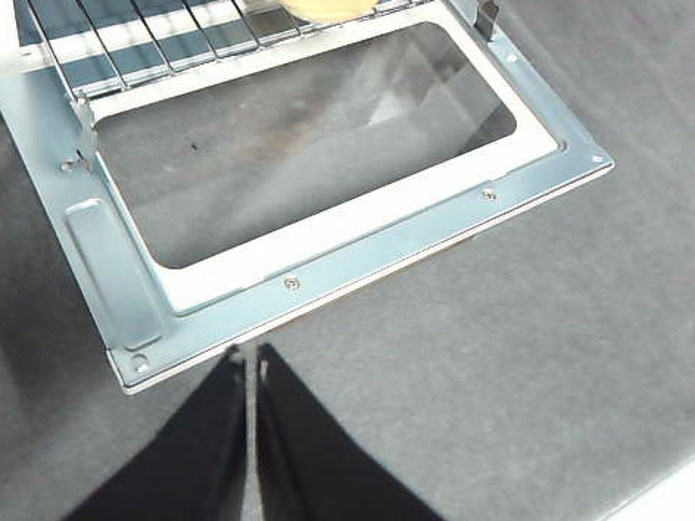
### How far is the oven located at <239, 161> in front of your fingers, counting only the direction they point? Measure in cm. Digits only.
24.3

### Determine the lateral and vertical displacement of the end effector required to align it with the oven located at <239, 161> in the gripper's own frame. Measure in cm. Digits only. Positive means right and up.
[-0.8, -3.6]

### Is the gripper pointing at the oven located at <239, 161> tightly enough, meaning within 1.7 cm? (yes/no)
no

